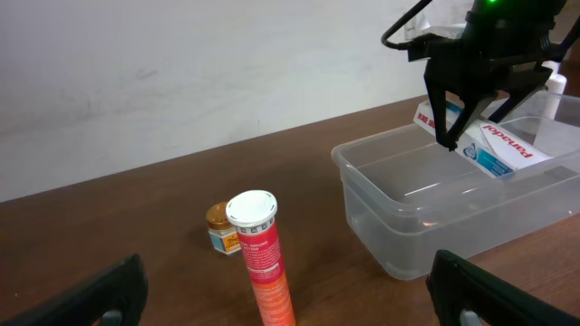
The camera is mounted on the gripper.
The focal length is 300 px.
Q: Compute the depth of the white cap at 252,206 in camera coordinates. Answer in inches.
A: 7.3 in
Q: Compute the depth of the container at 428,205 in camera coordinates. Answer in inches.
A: 9.4 in
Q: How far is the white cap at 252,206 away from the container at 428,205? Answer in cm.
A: 14.7 cm
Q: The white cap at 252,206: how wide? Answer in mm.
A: 31 mm
